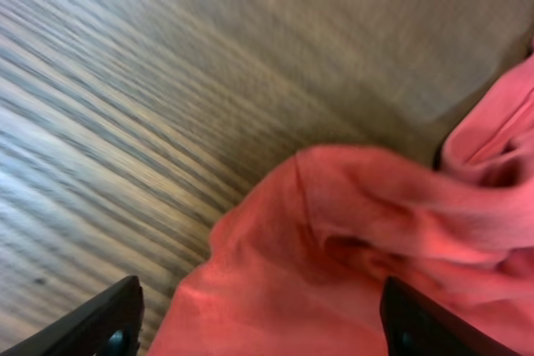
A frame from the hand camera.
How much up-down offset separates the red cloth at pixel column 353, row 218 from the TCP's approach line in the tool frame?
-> 8 millimetres up
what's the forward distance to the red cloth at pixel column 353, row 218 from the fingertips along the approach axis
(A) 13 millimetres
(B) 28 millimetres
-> B
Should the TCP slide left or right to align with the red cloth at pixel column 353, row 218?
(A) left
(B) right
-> B
